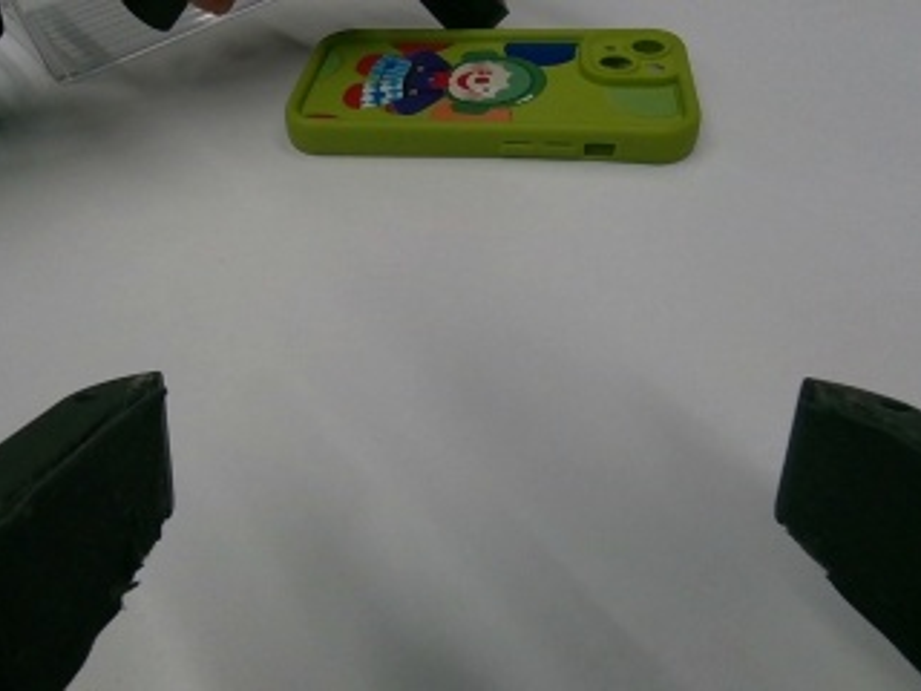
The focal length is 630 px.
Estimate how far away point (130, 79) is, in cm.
29.4
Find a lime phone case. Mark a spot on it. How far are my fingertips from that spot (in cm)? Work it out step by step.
Where the fingertips would meet: at (460, 382), depth ≈ 11.2 cm
Lime phone case: at (410, 93), depth ≈ 24.2 cm
Forward = object depth - fingertip depth = 24.2 - 11.2 = 13.0 cm
Right of the fingertips ≈ -0.9 cm
Down from the fingertips ≈ -10.4 cm
Distance = √(forward² + right² + down²) = √(13.0² + (-0.9)² + (-10.4)²) = 16.7 cm
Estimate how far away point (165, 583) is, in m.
0.141
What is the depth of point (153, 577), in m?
0.142
